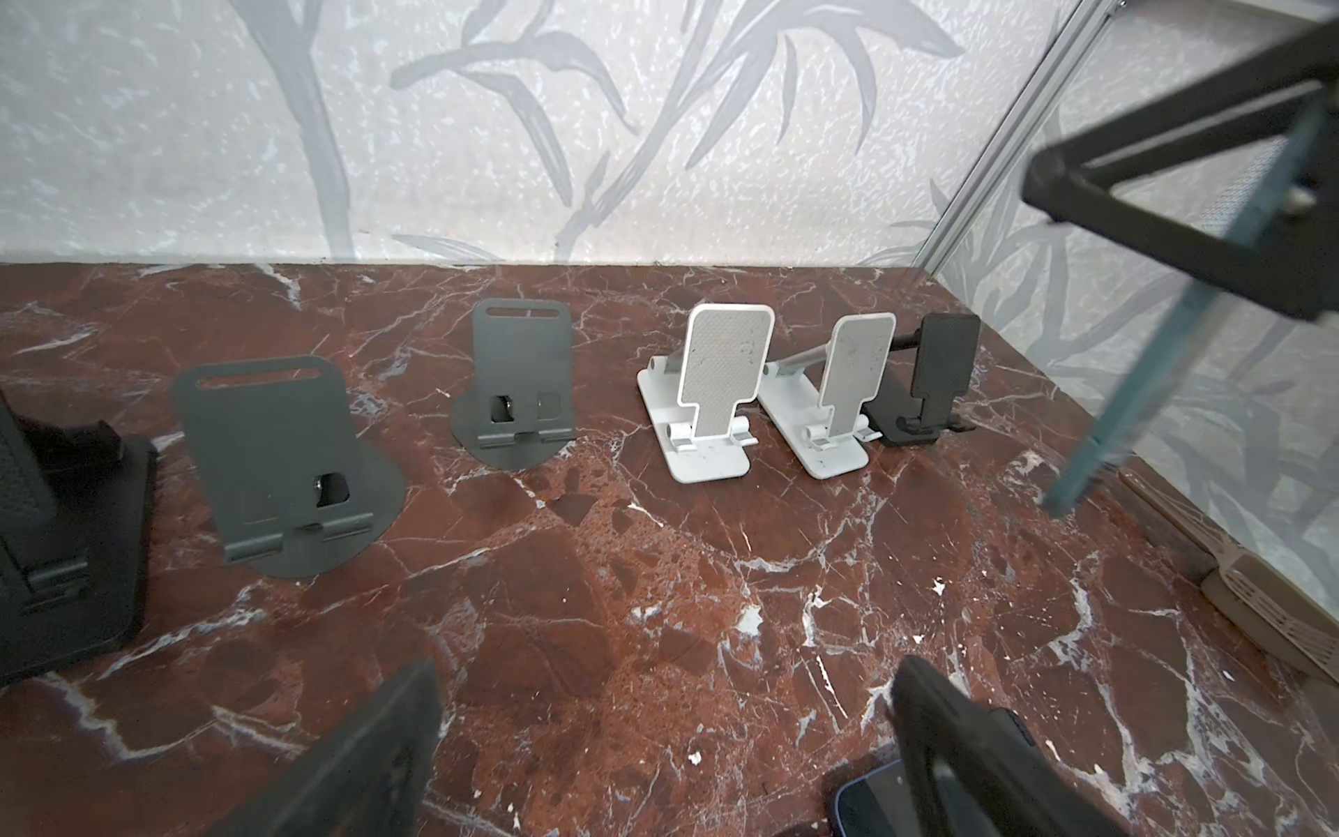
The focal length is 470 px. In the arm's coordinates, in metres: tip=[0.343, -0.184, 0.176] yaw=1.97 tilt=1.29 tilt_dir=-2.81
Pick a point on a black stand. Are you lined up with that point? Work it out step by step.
Black stand: at (950, 356)
Spot straight below the gripper: (573, 821)
Gap right in the picture ≈ 0.274 m
Gap up in the picture ≈ 0.295 m
Picture right, in the arm's axes = (cos(yaw), sin(yaw)) = (cos(1.97), sin(1.97)) = (-0.389, 0.921)
Picture up, in the arm's axes = (-sin(yaw), cos(yaw)) = (-0.921, -0.389)
Move = gap right · picture right + gap up · picture up = 0.274 · (-0.389, 0.921) + 0.295 · (-0.921, -0.389) = (-0.378, 0.138) m
Target = tip + move = (0.343, -0.184) + (-0.378, 0.138) = (-0.035, -0.046) m
Distance to move = √((-0.378)² + 0.138²) = 0.402 m
Lined up (within 0.02 m)? 0.402 ≥ 0.02, so no
